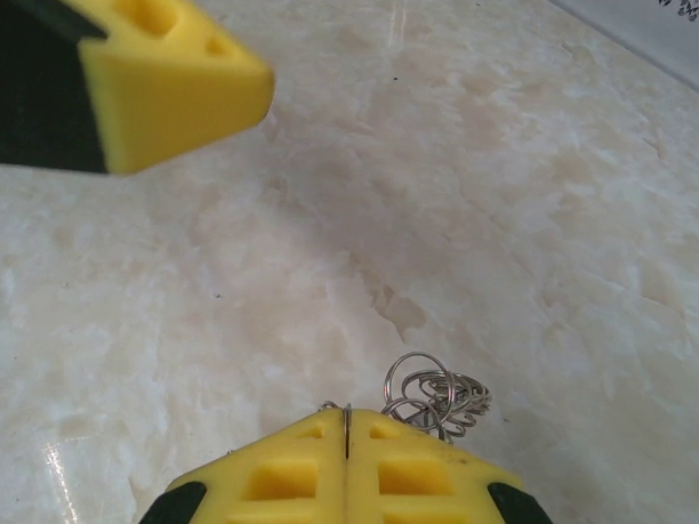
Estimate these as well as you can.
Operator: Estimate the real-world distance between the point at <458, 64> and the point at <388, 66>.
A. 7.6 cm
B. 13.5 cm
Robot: A
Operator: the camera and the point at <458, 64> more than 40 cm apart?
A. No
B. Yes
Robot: B
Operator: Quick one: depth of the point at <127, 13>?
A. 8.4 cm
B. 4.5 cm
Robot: A
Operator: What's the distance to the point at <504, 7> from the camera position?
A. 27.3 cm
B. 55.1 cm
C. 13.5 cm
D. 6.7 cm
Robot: B
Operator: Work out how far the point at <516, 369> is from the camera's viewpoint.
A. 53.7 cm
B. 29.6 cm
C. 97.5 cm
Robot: B
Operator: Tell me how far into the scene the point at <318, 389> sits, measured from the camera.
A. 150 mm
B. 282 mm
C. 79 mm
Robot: B
